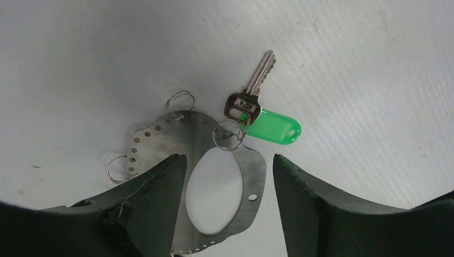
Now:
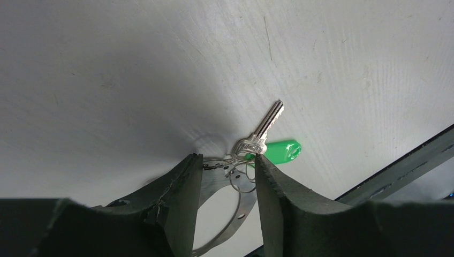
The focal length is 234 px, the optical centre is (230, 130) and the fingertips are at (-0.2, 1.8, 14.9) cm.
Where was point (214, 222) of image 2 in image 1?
[224, 203]
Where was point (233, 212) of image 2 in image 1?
[241, 191]
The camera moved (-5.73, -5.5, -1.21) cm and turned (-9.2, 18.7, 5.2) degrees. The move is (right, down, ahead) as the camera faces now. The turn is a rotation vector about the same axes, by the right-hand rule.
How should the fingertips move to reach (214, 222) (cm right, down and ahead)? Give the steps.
In image 1: (224, 203)
Lens distortion: small
With the camera's turn undone = (224, 203) rotated by (9.2, -18.7, -5.2) degrees = (151, 170)
Parallax in x = 151 - 214 = -63 px
Pixels from centre = 151 - 230 = -79 px
Depth = (focal length × move right - pixels from centre × move ahead) / parallax = (234 × (-5.73) - (-79) × (-1.21)) / (-63) = (-1340.82 - 95.59) / (-63) = -1436.41 / (-63) = 22.8 cm
Right of the camera = (x - centre x) × depth / focal length = (214 - 230) × 22.8 / 234 = -1.6 cm
Down from the camera = (y - centre y) × depth / focal length = (222 - 130) × 22.8 / 234 = 9.0 cm
From the fingertips = (right, down, depth) - fingertips = (-1.6, 9.0, 22.8) - (-0.2, 1.8, 14.9) = (-1.4, 7.2, 7.9) cm
If I closed now, would that point be between the fingertips? no
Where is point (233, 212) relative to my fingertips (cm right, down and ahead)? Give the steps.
In image 1: (241, 191)
Lens distortion: small
With the camera's turn undone = (241, 191) rotated by (9.2, -18.7, -5.2) degrees = (168, 156)
Parallax in x = 168 - 233 = -65 px
Pixels from centre = 168 - 230 = -62 px
Depth = (focal length × move right - pixels from centre × move ahead) / parallax = (234 × (-5.73) - (-62) × (-1.21)) / (-65) = (-1340.82 - 75.02) / (-65) = -1415.84 / (-65) = 21.8 cm
Right of the camera = (x - centre x) × depth / focal length = (233 - 230) × 21.8 / 234 = 0.3 cm
Down from the camera = (y - centre y) × depth / focal length = (212 - 130) × 21.8 / 234 = 7.6 cm
From the fingertips = (right, down, depth) - fingertips = (0.3, 7.6, 21.8) - (-0.2, 1.8, 14.9) = (0.5, 5.8, 6.9) cm
If I closed now, would that point be between the fingertips? no
